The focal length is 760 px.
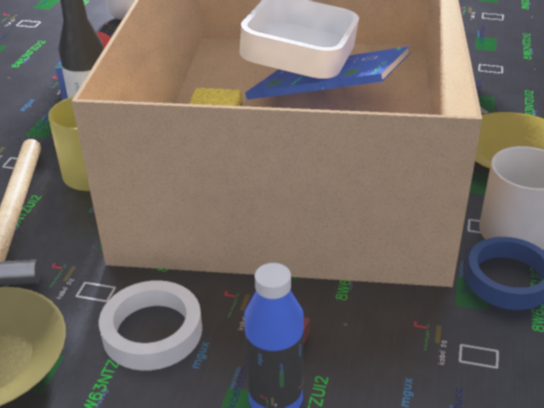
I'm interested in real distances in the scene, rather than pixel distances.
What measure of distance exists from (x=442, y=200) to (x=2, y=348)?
0.479 metres

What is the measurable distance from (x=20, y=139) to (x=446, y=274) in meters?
0.643

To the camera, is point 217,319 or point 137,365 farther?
point 217,319

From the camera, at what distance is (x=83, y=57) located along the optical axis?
3.317 ft

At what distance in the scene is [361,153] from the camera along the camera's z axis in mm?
752

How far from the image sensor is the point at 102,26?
1.404 metres

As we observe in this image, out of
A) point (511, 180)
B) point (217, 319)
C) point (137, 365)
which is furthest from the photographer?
point (511, 180)

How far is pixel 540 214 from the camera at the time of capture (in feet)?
2.799

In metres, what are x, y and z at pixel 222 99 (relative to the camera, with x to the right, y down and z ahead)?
(-0.074, -0.157, 1.133)

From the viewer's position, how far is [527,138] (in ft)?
3.528

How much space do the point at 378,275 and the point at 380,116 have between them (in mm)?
209

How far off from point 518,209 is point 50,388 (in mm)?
538

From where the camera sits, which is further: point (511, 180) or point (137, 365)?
point (511, 180)

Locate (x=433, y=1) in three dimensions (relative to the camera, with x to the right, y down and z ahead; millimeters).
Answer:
(257, -324, 1205)

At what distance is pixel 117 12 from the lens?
1.395m

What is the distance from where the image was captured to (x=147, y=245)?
2.825 ft

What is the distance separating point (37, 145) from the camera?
3.465ft

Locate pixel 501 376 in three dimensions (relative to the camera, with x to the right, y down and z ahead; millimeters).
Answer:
(228, 171, 748)

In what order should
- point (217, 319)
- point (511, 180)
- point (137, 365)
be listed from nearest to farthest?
point (137, 365) → point (217, 319) → point (511, 180)

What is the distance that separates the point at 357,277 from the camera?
33.69 inches

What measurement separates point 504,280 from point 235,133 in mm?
353

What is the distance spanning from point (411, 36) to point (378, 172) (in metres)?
0.614
